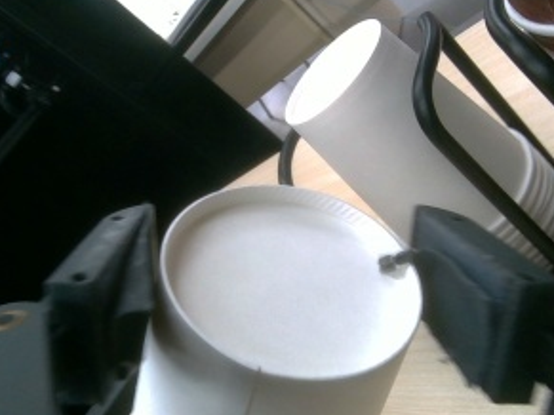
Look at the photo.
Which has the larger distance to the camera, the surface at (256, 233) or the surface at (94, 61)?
surface at (94, 61)

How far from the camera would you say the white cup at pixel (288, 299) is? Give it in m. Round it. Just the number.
0.08

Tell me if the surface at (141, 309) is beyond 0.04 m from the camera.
yes

